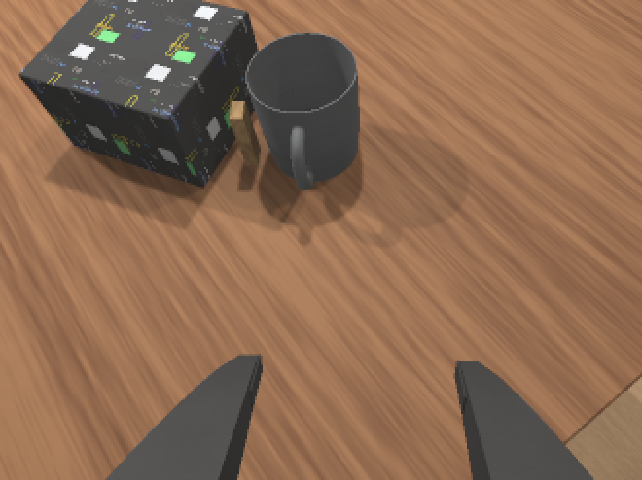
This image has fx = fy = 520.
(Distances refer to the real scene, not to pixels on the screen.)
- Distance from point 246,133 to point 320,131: 6.9 cm
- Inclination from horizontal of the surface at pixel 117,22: 0°
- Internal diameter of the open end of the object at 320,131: 8.1 cm
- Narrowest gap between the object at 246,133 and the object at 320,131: 0.8 cm
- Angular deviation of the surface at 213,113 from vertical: 0°
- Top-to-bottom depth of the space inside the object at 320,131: 7.5 cm
